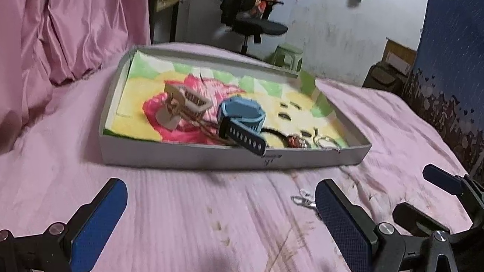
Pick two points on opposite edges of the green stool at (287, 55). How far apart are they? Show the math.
Real size ~ 26.6 cm
Opposite edges: (274, 52), (302, 60)
Size in the image = sqrt((302 - 274)**2 + (60 - 52)**2) = 29 px
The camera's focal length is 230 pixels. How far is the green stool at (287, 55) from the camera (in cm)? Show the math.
Depth = focal length * real size / size in the image = 230 * 26.6 / 29 = 211.0 cm
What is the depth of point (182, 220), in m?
0.154
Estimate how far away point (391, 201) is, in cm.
21.5
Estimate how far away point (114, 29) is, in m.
0.794
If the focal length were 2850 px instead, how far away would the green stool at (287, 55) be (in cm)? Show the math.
Depth = focal length * real size / size in the image = 2850 * 26.6 / 29 = 2614.1 cm
